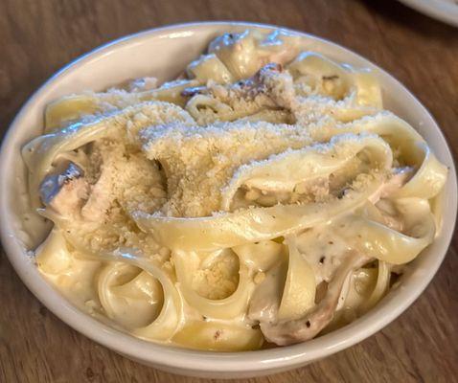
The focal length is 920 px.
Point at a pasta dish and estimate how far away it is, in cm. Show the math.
Pixel: (232, 196)
Opposite edges: (34, 208), (445, 179)
Apparent size = √((445 - 34)² + (208 - 179)²) = 412 px
Real size ≈ 14.5 cm
Depth = focal length × real size / apparent size = 920 × 14.5 / 412 = 32.4 cm
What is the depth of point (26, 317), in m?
0.351
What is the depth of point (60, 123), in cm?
35.4
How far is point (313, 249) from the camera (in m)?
0.322
